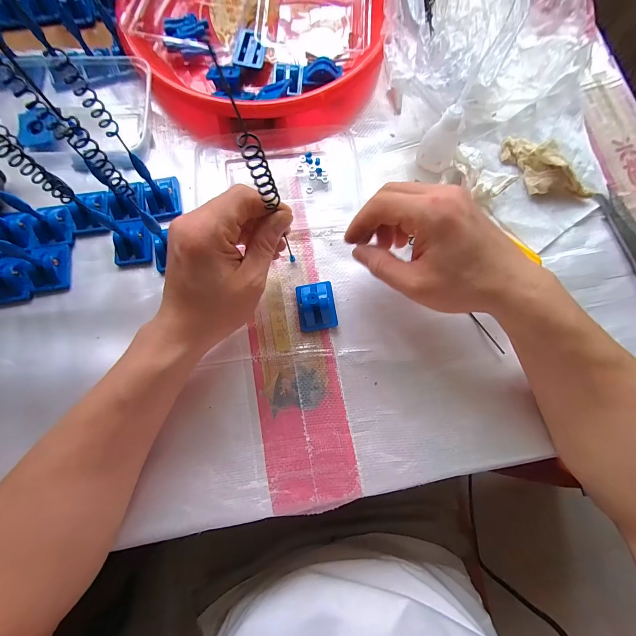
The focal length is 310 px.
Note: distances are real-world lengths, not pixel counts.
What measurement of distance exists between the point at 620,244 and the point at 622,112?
177mm

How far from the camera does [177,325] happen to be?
0.206 metres

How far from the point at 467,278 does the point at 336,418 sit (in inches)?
6.00

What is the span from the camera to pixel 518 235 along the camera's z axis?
0.307 meters

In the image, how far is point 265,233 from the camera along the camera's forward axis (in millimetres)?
221

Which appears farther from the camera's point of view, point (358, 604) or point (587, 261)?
point (587, 261)

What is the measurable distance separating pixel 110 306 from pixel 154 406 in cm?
13.4

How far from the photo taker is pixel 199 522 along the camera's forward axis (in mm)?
245

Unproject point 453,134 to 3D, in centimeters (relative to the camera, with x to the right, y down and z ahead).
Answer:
(12.6, -17.2, 28.7)

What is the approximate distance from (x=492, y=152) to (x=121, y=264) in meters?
0.402

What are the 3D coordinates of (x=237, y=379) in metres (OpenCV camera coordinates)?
(-0.071, 0.055, 0.272)

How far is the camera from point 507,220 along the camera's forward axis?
0.313m

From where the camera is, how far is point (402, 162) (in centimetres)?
33.3

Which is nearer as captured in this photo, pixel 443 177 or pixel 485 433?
pixel 485 433

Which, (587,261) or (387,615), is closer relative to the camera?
(387,615)

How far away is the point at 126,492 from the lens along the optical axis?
0.757 feet

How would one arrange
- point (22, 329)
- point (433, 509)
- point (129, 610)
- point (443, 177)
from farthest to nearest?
point (129, 610) > point (433, 509) > point (443, 177) > point (22, 329)

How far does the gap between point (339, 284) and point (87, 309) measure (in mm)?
241

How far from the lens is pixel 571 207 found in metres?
0.318

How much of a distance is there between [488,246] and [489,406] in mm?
149

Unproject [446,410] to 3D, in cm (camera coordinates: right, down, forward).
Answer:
(11.3, 8.1, 26.9)

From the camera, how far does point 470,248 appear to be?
19.4 cm

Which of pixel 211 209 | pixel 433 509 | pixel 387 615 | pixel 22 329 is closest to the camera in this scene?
pixel 211 209
